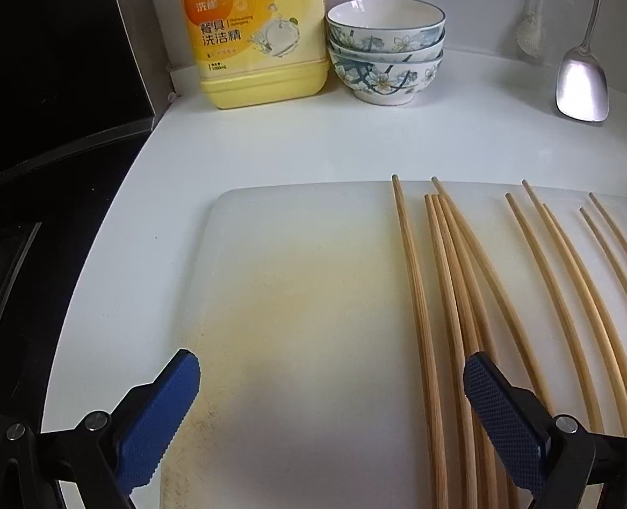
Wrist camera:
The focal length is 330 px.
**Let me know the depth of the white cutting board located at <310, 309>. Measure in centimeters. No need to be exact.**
around 17 centimeters

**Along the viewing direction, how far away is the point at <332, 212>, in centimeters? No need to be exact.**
around 20 centimeters

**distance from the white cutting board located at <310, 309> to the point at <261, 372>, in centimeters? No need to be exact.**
around 4 centimeters

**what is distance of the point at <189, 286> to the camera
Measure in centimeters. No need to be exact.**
around 18 centimeters

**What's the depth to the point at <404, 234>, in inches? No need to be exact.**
around 7 inches

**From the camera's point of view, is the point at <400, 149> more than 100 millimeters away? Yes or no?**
yes

